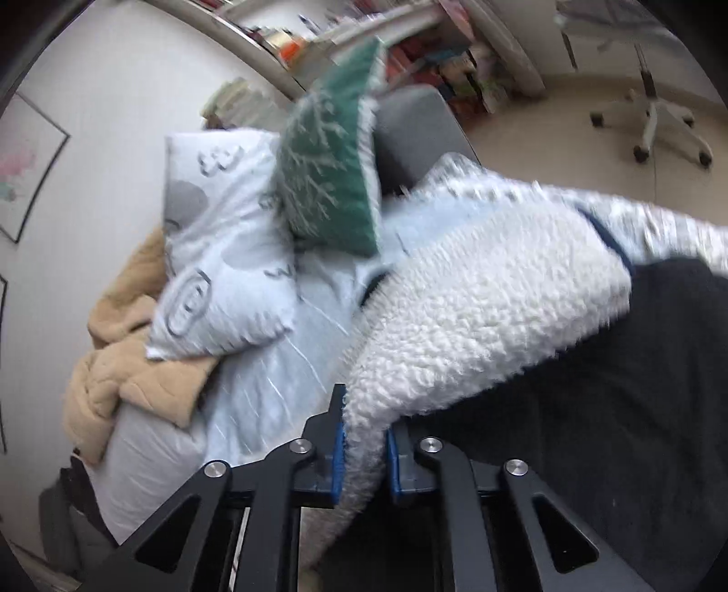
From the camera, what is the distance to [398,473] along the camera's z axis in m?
0.07

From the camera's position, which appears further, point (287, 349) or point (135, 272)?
point (135, 272)

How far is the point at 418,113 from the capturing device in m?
0.38

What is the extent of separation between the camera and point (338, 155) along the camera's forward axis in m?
0.37

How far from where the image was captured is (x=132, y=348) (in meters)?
0.48

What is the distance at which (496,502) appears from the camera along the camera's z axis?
0.06 metres

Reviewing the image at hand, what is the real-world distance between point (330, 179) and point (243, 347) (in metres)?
0.35

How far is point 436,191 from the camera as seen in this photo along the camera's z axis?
0.40 m

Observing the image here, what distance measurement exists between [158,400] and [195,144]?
62.7cm

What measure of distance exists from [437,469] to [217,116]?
1.00m

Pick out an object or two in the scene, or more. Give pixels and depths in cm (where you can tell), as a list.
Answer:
- office chair (654, 114)
- printed white pillow (219, 246): 55.1 cm

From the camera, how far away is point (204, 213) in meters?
0.57

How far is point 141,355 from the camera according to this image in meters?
0.48

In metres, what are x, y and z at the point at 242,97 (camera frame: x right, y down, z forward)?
(-0.386, -0.695, 0.612)

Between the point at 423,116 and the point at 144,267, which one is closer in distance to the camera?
the point at 423,116

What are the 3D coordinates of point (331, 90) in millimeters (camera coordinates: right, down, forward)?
(-56, -371, 343)

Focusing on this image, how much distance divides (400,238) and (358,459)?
34.5cm

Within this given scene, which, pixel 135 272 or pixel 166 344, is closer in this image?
pixel 166 344
